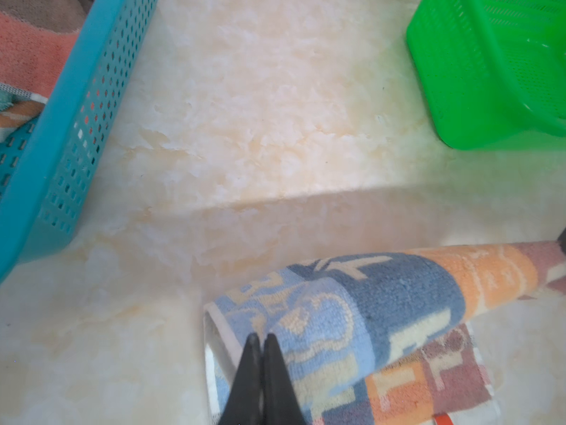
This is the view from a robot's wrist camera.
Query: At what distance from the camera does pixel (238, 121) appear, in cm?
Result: The camera sees pixel (238, 121) at a depth of 24.9 centimeters.
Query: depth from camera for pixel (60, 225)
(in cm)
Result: Relative to the camera, pixel (60, 225) sits at a depth of 14.6 centimeters.
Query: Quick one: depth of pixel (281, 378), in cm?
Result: Pixel (281, 378) has a depth from the camera of 7.0 centimeters.
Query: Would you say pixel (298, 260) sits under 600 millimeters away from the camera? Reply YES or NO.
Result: YES
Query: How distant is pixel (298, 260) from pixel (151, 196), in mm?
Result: Going straight from pixel (151, 196) to pixel (298, 260) covers 146 millimeters.
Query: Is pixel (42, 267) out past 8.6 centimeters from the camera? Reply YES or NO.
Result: YES
